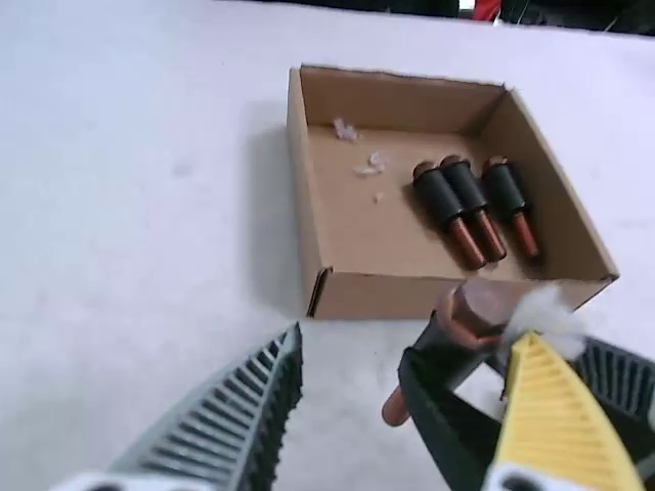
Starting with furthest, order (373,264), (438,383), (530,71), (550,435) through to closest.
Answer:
(530,71) > (373,264) > (438,383) > (550,435)

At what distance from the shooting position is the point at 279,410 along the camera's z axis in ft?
0.348

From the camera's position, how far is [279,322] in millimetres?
250

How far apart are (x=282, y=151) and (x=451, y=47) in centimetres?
22.7

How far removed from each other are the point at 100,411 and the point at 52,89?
0.259 meters

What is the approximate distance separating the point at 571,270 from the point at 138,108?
31.6 cm

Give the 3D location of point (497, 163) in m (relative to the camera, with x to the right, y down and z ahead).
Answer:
(0.118, -0.059, 0.322)

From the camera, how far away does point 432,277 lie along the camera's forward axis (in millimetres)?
227

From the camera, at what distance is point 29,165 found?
0.985 ft

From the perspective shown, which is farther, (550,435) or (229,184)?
(229,184)

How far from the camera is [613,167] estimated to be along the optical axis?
365 millimetres

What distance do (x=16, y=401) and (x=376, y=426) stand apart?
0.545ft

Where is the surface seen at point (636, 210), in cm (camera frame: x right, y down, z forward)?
(22.4, -2.7, 33.7)

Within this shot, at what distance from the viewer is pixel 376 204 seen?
309 mm

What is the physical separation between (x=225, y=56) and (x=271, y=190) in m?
0.165

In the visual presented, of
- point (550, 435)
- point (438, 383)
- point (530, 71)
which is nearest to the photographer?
point (550, 435)

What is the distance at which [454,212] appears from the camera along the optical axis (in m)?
0.299

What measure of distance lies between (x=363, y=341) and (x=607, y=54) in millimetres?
437

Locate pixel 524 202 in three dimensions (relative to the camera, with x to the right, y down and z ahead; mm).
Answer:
(128, -30, 302)

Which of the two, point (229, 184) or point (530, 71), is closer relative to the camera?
point (229, 184)

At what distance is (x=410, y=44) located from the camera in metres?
0.444

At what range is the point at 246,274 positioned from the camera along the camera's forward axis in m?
0.266

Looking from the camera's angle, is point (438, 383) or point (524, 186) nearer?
point (438, 383)
